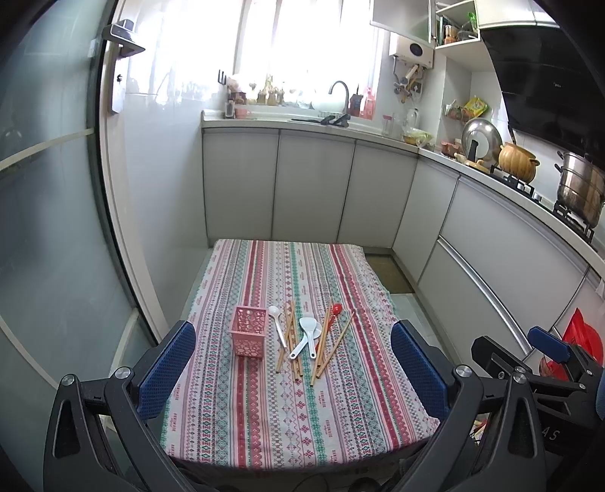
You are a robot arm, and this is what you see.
Can you tell how far pixel (379,145) is from the camera? I need it in metres. Number only.
1.127

which of pixel (408,117) and pixel (120,148) does the camera see from farther away
pixel (408,117)

Now find how far pixel (408,117) is from pixel (379,145). I need it in metres. Number only.
0.648

